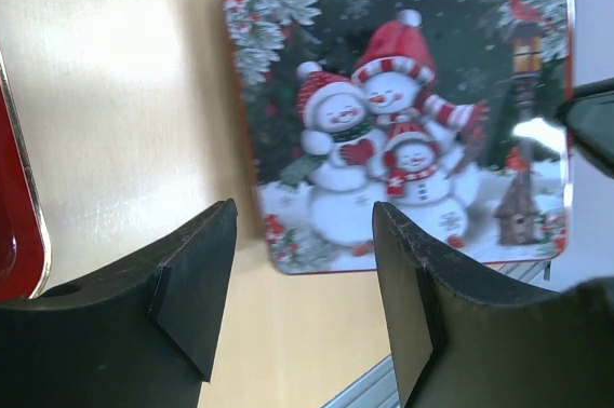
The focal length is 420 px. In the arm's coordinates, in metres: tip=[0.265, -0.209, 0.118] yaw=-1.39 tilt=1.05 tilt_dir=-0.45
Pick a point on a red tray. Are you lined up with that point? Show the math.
Red tray: pixel (11, 255)
Spot straight below the gripper: (163, 179)
Error right in the image ~ -0.071 m
Error up in the image ~ -0.025 m
Image right, in the arm's axes = (cos(yaw), sin(yaw)) = (cos(-1.39), sin(-1.39)) = (0.180, -0.984)
Image up, in the arm's axes = (-sin(yaw), cos(yaw)) = (0.984, 0.180)
Move = error right * image right + error up * image up = -0.071 * (0.180, -0.984) + (-0.025) * (0.984, 0.180) = (-0.037, 0.065) m
Target = tip + move = (0.265, -0.209) + (-0.037, 0.065) = (0.228, -0.144) m
Length of the move = sqrt((-0.037)**2 + 0.065**2) = 0.075 m
Lined up (within 0.02 m)? 0.075 >= 0.02, so no
